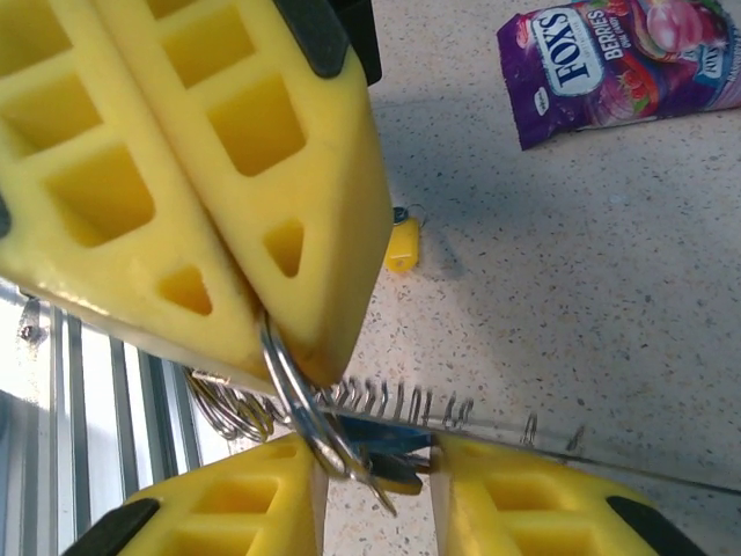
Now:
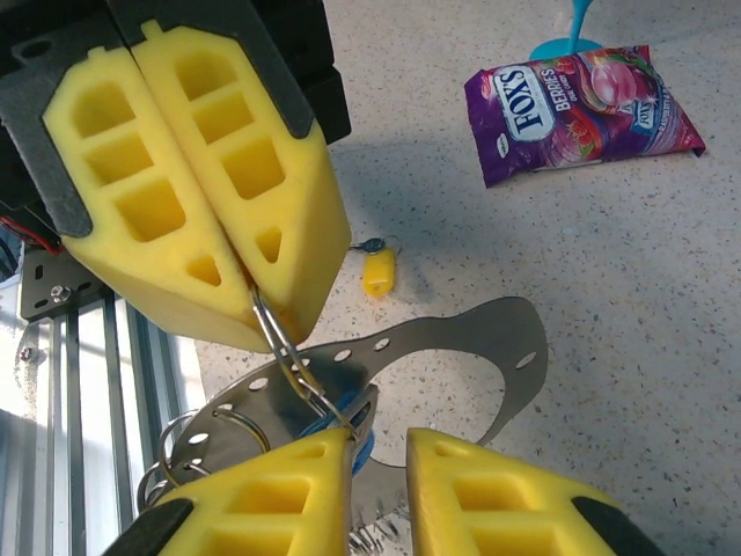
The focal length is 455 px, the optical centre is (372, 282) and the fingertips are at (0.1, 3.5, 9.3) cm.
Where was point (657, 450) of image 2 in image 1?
[719, 451]
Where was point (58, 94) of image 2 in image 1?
out of view
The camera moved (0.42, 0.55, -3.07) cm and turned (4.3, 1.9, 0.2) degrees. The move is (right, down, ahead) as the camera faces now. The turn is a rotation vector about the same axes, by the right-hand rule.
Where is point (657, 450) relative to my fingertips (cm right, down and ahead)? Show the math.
Same point in image 1: (719, 451)
Lens distortion: small
With the camera's turn undone = (719, 451) rotated by (-4.3, -1.9, -0.2) degrees = (707, 485)
Disparity in x = 707 - 657 = 50 px
Pixels from centre = 707 - 372 = 335 px
Depth = (focal length * move right - pixels from centre * move ahead) / disparity = (455 * 0.42 - 335 * (-3.07)) / 50 = (191.1 - (-1028.45)) / 50 = 1219.55 / 50 = 24.4 cm
Right of the camera: about 15.5 cm
Down from the camera: about 9.1 cm
From the fingertips = (right, down, depth) - fingertips = (15.5, 9.1, 24.4) - (0.1, 3.5, 9.3) = (15.4, 5.6, 15.1) cm
Between the fingers? no
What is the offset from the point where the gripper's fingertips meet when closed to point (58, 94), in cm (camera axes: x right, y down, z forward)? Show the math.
Same point in image 1: out of view, so can't triangulate
Depth by eye: about 8.5 cm
Right of the camera = (x - centre x) * depth / focal length = (58 - 372) * 8.5 / 455 = -5.9 cm
Down from the camera = (y - centre y) * depth / focal length = (94 - 282) * 8.5 / 455 = -3.5 cm
From the fingertips = (right, down, depth) - fingertips = (-5.9, -3.5, 8.5) - (0.1, 3.5, 9.3) = (-6.0, -7.0, -0.8) cm
Between the fingers? no
